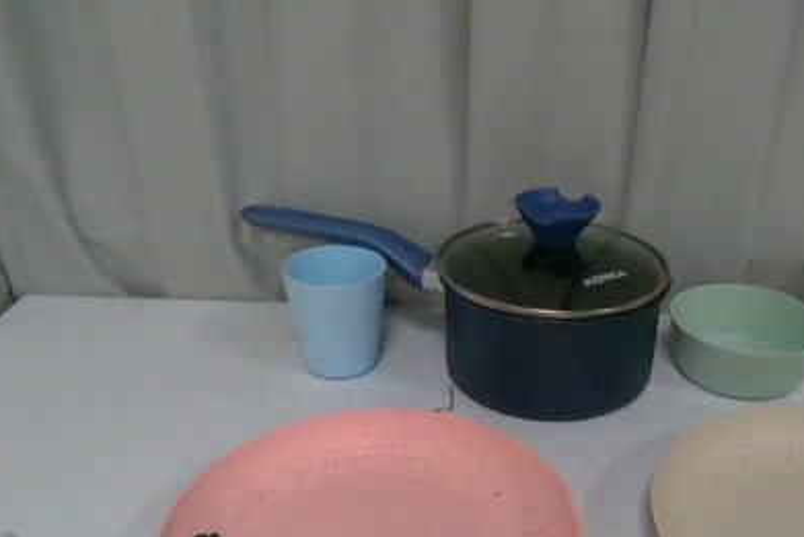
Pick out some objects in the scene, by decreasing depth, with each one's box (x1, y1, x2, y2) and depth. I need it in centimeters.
1. light blue cup: [282, 245, 387, 379], 57.9 cm
2. dark blue saucepan: [241, 187, 670, 422], 53.0 cm

